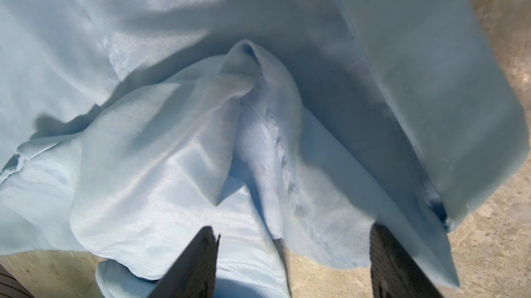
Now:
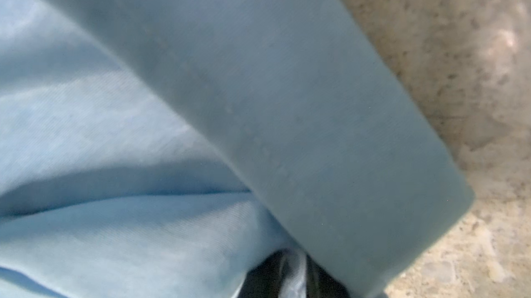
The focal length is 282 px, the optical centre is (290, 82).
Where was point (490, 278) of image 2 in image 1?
out of view
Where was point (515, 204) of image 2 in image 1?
out of view
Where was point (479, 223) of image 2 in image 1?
out of view
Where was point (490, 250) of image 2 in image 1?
out of view
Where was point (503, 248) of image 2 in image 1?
out of view
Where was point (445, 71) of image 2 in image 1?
out of view
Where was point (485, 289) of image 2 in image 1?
out of view
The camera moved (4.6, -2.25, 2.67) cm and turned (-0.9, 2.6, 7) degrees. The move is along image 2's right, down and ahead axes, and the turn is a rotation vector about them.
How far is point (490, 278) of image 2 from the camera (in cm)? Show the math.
Match in image 1: out of view, so can't triangulate
Depth ≈ 8.8 cm
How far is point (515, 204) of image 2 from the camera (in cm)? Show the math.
Match in image 1: out of view, so can't triangulate
Depth ≈ 7.3 cm
